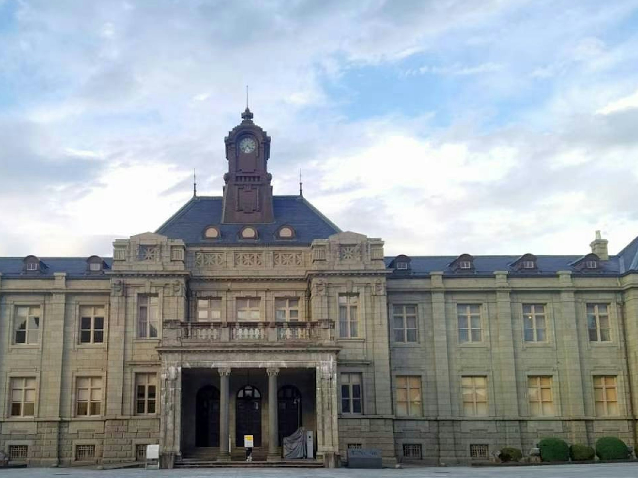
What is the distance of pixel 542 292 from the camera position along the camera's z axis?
46.9 m

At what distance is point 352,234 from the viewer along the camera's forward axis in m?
44.2

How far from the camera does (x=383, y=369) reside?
137ft

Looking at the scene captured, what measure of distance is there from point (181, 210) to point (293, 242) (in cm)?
940

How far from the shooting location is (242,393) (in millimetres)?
41909

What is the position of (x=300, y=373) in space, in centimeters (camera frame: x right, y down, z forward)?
(-105, 768, 3988)

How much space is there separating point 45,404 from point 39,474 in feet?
36.4

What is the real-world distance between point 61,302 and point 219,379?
1153 centimetres

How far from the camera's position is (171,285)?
4183 cm

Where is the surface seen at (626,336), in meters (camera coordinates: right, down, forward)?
(19.50, 6.32, 46.58)

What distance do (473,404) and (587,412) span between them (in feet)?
22.9

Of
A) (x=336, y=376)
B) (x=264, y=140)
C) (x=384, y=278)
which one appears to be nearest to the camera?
(x=336, y=376)

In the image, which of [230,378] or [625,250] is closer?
[230,378]

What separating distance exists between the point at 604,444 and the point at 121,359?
27.8 meters

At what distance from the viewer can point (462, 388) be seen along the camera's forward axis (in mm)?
44613

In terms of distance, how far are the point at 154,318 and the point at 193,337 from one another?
5.94m

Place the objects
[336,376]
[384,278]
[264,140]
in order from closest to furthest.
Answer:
[336,376]
[384,278]
[264,140]

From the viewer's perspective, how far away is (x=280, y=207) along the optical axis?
50.2 metres

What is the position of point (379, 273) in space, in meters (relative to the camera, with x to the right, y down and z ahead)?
(3.63, 2.10, 43.18)

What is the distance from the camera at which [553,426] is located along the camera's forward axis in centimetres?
4419

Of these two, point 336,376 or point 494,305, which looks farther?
point 494,305

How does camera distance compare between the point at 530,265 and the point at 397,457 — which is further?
the point at 530,265

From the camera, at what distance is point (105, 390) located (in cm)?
4125
